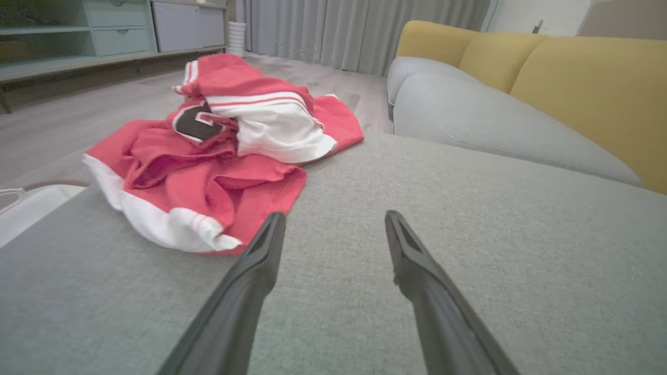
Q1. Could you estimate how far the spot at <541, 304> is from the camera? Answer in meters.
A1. About 0.176 m

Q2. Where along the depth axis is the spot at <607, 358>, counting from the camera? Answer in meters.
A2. About 0.151 m

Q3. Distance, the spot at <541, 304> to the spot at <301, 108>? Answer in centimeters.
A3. About 27.6 cm

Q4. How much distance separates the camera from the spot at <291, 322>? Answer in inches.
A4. About 5.8 in

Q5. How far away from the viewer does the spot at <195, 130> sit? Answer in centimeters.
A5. About 22.8 cm

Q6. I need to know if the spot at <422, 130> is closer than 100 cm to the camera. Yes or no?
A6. Yes

